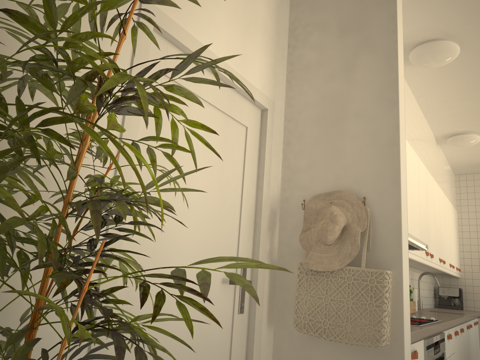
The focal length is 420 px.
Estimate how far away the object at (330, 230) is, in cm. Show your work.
Endpoints: (332, 191), (332, 271)
Real span ≈ 37.2 cm
Apparent span = 271 − 191 = 80 px
Depth = focal length × real span / apparent span = 420 × 37.2 / 80 = 195.3 cm
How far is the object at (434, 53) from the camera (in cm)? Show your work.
Endpoints: (409, 60), (459, 46)
Real span ≈ 39.1 cm
Apparent span = √((459 − 409)² + (60 − 46)²) = 52 px
Depth = focal length × real span / apparent span = 420 × 39.1 / 52 = 315.8 cm
